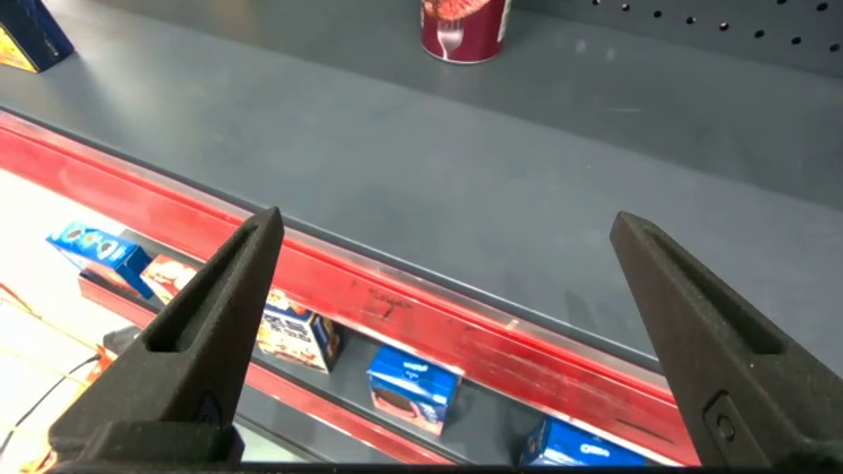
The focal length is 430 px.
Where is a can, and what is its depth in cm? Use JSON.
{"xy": [464, 24], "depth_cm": 33.5}
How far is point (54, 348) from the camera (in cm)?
124.2
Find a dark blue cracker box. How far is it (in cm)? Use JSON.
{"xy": [411, 383], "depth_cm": 45.6}
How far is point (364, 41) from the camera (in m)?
0.386
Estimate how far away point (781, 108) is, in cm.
35.9
